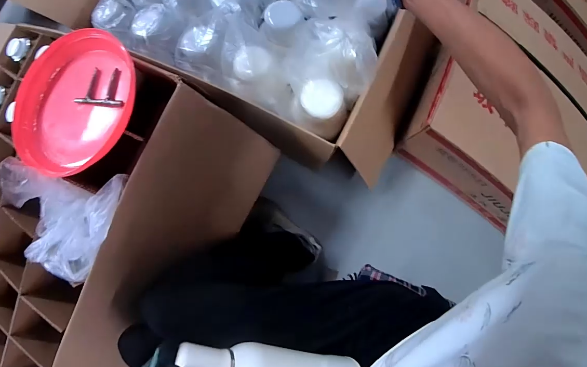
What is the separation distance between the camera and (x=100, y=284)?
0.385 meters

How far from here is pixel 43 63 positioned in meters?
0.368

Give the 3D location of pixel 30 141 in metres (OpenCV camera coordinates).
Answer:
(-0.395, -0.072, 0.362)

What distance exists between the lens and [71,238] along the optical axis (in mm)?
375

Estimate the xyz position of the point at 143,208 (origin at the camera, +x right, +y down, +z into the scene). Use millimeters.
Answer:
(-204, 33, 403)

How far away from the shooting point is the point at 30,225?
395mm

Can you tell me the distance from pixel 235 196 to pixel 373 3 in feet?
1.650

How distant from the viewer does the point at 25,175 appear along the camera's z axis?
0.989 ft

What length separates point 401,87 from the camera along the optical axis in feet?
2.191

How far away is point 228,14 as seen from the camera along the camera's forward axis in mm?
566

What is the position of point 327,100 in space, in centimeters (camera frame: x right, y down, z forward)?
(6.3, -14.7, 55.3)

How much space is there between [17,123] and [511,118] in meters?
0.657

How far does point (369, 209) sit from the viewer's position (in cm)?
79.2

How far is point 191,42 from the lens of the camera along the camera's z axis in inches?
22.57
